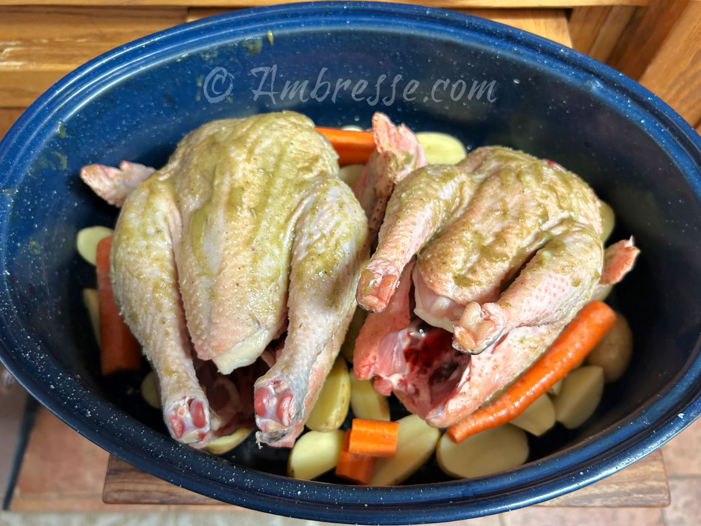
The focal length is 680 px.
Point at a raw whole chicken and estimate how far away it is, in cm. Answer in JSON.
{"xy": [238, 271], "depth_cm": 39.5}
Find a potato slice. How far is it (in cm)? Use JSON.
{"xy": [483, 452], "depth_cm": 47.0}
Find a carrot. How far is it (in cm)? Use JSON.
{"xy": [541, 371], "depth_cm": 46.8}
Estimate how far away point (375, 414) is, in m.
0.481
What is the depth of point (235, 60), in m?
0.520
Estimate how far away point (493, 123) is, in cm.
54.8
